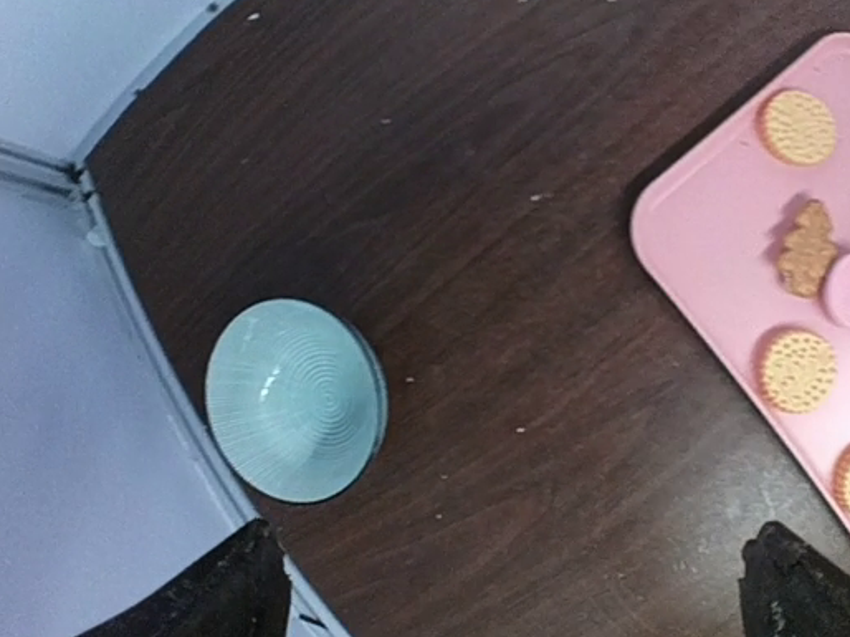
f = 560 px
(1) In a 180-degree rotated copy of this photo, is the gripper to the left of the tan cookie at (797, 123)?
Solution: no
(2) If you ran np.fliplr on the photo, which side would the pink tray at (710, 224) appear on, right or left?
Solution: left
